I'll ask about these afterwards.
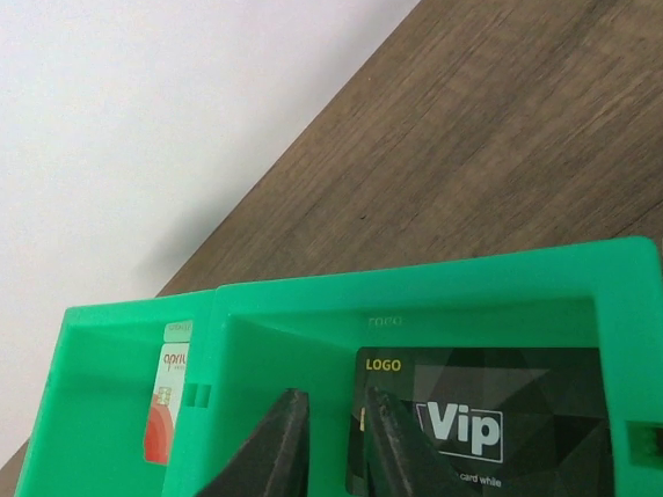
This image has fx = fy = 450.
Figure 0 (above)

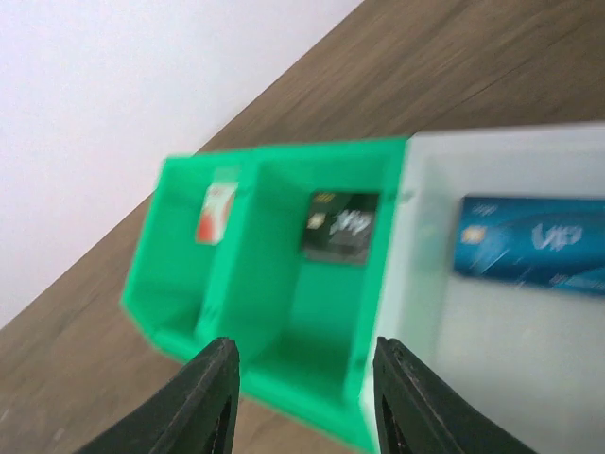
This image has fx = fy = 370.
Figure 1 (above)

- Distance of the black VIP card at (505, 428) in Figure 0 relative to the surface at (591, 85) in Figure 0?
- 0.133 m.
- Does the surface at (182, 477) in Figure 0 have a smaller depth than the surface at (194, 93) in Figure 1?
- Yes.
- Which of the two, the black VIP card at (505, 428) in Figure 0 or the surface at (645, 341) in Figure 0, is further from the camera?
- The black VIP card at (505, 428) in Figure 0.
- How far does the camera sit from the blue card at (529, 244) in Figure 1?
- 0.212 m.
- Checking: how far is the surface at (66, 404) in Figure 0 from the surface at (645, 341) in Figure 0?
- 0.226 m.
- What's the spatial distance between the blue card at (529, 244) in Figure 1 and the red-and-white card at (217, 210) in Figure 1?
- 0.260 m.
